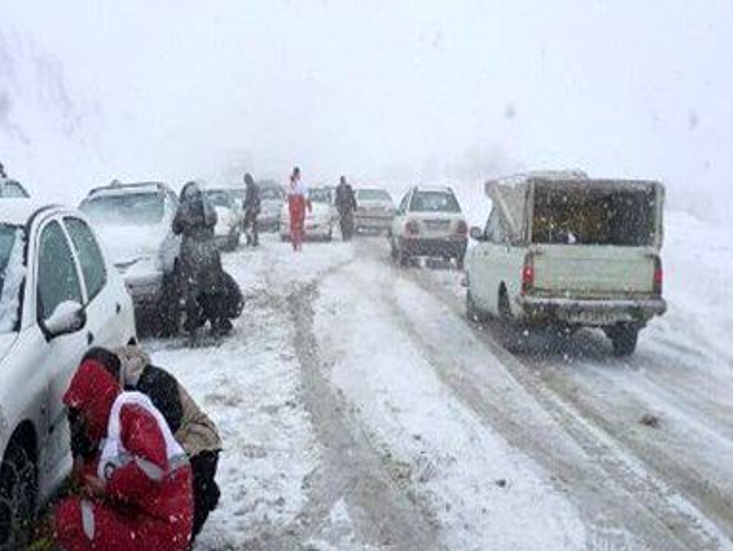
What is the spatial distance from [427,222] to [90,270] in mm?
14214

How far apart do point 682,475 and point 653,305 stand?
4.22 meters

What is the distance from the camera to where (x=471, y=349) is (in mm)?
11201

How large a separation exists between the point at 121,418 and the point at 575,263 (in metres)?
7.51

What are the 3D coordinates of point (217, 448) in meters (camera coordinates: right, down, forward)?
(-0.80, 0.93, 4.85)

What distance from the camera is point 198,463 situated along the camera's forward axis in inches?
189

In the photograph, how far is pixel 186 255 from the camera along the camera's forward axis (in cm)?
1096

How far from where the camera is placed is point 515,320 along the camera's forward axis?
11.3 meters

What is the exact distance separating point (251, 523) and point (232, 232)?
17482 mm

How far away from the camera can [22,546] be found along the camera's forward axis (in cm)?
437

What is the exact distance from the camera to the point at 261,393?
8659 millimetres

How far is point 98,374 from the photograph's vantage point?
4.37 metres

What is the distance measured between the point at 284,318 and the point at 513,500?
7095 millimetres

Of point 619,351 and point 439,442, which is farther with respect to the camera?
point 619,351

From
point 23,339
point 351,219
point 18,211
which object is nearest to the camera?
point 23,339

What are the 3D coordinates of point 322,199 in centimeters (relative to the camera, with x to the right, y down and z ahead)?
(-144, -246, 2973)

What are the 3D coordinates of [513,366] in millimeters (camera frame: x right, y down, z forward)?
(1618, 1006, 10307)

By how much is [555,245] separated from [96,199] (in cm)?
654

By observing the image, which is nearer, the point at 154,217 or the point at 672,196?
the point at 154,217

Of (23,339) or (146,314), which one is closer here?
(23,339)

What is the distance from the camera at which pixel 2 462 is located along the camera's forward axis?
4159mm

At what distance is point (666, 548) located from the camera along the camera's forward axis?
5447mm

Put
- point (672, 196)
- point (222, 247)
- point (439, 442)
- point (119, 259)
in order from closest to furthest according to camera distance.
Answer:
1. point (439, 442)
2. point (119, 259)
3. point (222, 247)
4. point (672, 196)
